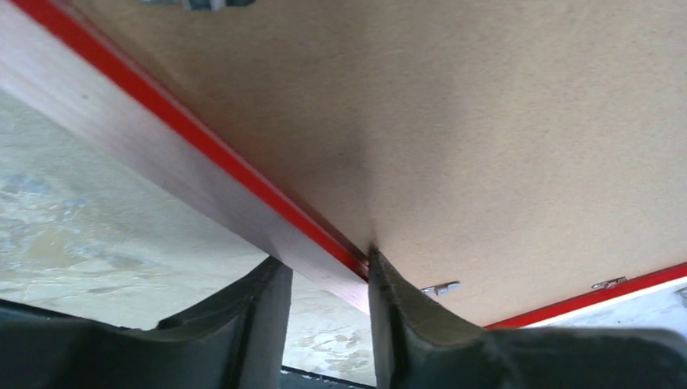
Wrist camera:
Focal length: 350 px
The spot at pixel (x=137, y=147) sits 8.2 cm from the camera.
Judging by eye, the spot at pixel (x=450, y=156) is 10.7 cm from the camera.
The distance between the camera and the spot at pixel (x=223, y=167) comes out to 8.9 cm.
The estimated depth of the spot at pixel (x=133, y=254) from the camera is 13.5 cm.
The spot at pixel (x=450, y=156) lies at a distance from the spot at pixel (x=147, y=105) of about 8.2 cm.
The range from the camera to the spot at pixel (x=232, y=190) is 9.6 cm.
